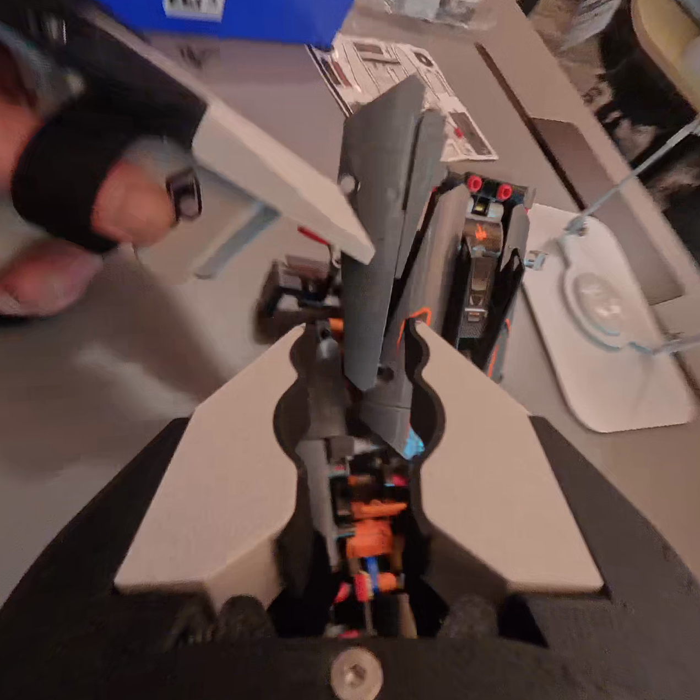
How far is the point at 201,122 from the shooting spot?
0.125 meters

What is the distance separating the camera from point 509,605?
61 mm

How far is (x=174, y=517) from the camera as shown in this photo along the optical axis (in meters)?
0.071

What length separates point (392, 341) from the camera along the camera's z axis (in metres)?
0.169

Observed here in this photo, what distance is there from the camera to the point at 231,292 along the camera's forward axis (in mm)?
251

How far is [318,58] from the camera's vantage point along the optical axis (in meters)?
0.390

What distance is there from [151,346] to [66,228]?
0.285 ft

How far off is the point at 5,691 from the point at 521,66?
2.333 feet

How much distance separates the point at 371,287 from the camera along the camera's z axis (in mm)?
158

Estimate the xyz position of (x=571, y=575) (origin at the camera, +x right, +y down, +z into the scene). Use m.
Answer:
(0.032, 0.033, 0.062)

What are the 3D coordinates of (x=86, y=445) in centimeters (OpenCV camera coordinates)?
(-11.1, 4.1, 18.8)

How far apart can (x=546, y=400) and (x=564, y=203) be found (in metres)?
0.251

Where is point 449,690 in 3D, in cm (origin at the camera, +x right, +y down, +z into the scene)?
(1.1, 3.7, 4.6)

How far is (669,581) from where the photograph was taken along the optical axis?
0.199 feet

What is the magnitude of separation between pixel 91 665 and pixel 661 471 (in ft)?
1.336

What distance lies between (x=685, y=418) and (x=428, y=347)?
386mm

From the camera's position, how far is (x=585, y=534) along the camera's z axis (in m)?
0.068
